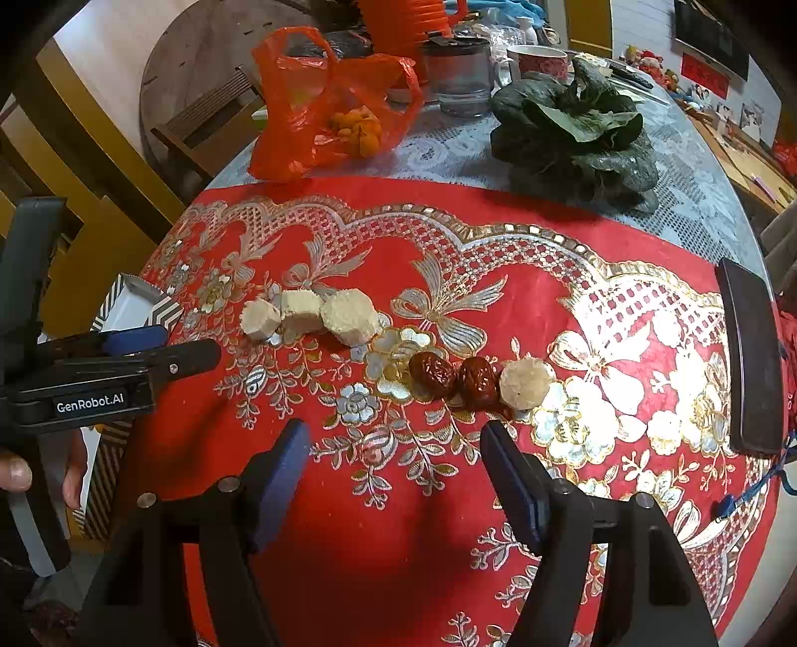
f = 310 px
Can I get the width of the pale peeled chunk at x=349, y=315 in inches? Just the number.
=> 1.5
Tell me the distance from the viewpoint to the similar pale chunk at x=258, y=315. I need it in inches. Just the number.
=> 8.2
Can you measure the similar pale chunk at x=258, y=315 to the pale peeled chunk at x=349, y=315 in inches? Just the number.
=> 3.0
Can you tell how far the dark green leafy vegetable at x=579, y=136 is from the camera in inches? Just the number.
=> 6.0
